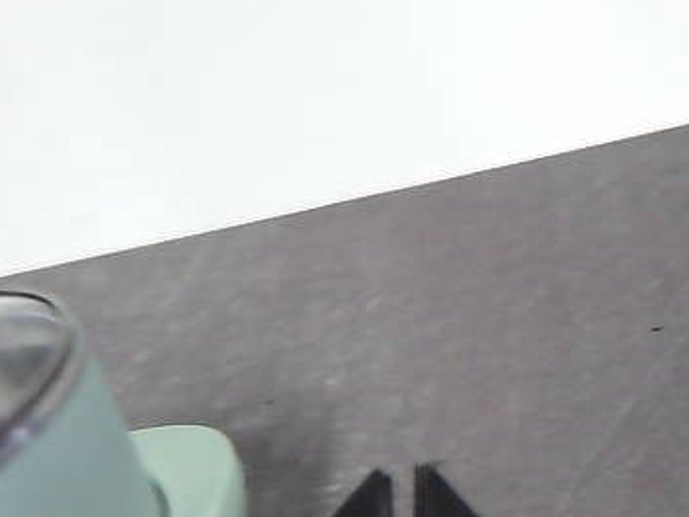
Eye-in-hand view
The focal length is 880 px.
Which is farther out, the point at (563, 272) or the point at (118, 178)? point at (118, 178)
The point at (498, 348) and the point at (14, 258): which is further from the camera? point at (14, 258)
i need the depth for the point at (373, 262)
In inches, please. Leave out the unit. 26.1
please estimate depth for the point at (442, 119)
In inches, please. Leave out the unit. 29.5
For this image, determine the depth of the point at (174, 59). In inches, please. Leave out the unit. 29.9
